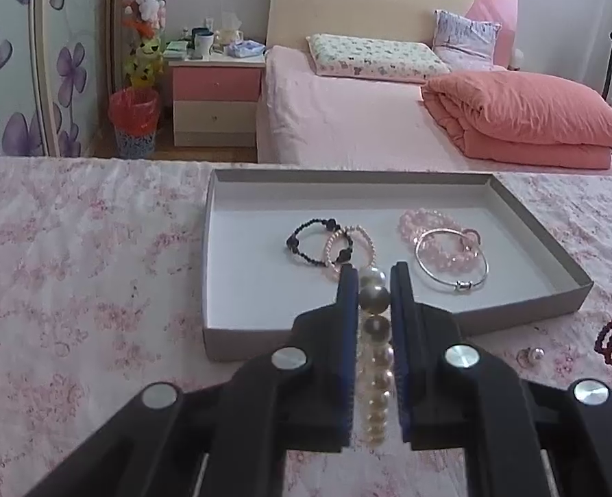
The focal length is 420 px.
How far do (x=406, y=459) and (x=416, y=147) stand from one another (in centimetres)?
117.7

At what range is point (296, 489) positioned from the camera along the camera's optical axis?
21.3 cm

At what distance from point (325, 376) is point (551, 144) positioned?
1.416m

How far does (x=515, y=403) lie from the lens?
0.064 meters

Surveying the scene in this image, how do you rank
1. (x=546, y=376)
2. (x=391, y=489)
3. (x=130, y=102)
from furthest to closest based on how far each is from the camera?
(x=130, y=102)
(x=546, y=376)
(x=391, y=489)

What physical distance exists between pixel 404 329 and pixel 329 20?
2.205 meters

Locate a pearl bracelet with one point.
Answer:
(374, 343)

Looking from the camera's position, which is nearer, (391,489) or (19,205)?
(391,489)

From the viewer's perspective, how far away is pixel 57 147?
1411 mm

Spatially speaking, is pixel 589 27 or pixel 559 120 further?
pixel 589 27

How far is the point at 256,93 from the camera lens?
188.2cm

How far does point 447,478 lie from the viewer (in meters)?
0.217

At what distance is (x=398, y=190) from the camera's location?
17.56 inches

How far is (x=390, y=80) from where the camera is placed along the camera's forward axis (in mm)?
1764

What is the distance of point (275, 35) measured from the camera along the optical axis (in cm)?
196.2

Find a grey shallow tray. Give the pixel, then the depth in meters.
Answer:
[227,346], 0.267 meters

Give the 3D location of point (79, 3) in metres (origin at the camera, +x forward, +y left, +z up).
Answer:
(1.397, 1.029, 0.969)

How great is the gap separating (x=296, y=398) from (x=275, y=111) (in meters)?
1.490

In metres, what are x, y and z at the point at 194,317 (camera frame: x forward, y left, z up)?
(0.306, 0.083, -0.053)
